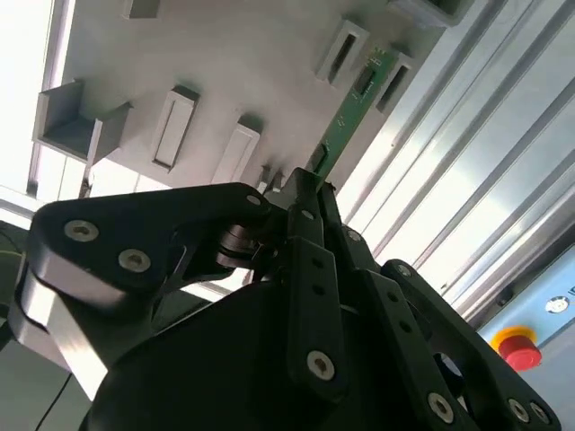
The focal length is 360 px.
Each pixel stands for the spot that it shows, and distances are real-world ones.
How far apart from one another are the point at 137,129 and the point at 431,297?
0.725ft

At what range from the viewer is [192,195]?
0.104 meters

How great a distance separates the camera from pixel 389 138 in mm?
256

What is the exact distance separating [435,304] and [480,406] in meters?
0.031

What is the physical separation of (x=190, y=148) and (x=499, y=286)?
11.51 inches

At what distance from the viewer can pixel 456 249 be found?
30.3cm

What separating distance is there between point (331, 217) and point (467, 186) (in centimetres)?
18.3

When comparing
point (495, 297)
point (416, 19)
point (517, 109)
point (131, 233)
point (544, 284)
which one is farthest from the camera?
point (495, 297)

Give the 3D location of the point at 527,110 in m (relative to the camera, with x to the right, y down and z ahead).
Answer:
(0.166, -0.070, 0.243)

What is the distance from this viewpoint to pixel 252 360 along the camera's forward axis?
6.8 centimetres

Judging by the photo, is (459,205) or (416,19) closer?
(416,19)

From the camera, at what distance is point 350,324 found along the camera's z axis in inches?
3.57

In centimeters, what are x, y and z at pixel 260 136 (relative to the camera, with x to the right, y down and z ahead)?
(-1.8, -5.4, 25.0)

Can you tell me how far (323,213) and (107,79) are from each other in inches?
7.27

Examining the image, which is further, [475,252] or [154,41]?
[475,252]

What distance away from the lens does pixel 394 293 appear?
0.099 m

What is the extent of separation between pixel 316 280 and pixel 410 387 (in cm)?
3.1

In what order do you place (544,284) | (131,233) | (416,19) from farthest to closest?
(544,284) → (416,19) → (131,233)

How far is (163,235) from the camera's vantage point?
84mm

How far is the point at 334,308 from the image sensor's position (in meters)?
0.082

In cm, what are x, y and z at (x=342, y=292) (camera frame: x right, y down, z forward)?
(1.7, 2.4, 10.9)

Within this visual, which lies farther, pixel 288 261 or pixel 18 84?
pixel 18 84

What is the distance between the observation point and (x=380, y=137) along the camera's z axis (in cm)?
25.6
